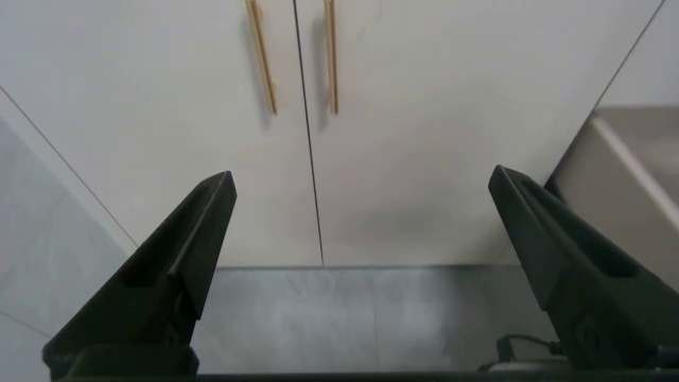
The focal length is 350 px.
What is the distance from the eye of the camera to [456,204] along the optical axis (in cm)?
61.1

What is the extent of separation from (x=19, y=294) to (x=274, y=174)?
40.5 centimetres

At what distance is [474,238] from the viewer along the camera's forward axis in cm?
69.3

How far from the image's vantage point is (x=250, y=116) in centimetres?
45.8

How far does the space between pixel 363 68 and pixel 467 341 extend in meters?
0.65

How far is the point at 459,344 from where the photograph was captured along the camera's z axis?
2.508ft

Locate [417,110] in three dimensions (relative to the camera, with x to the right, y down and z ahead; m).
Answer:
(0.105, -0.109, 0.459)

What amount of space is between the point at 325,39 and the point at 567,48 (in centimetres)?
27.9

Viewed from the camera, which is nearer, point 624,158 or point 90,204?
point 624,158

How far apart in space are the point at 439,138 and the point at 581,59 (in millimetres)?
186

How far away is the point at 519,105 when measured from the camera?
1.498ft

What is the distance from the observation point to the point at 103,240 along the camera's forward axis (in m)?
0.66

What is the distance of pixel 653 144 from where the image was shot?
0.52m

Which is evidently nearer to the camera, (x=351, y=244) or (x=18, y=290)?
(x=18, y=290)

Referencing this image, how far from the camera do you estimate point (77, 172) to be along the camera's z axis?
534 millimetres

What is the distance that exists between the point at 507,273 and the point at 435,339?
262 mm

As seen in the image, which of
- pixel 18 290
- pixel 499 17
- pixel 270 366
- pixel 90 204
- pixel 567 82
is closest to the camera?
pixel 499 17

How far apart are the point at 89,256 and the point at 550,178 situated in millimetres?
829

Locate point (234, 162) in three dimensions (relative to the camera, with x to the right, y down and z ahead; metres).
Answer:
(-0.153, -0.047, 0.521)

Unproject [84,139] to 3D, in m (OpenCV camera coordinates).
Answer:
(-0.353, -0.076, 0.485)

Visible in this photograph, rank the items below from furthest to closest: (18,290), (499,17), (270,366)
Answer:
(270,366) → (18,290) → (499,17)

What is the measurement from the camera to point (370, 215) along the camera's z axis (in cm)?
62.8

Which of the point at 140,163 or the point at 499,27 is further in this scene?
the point at 140,163
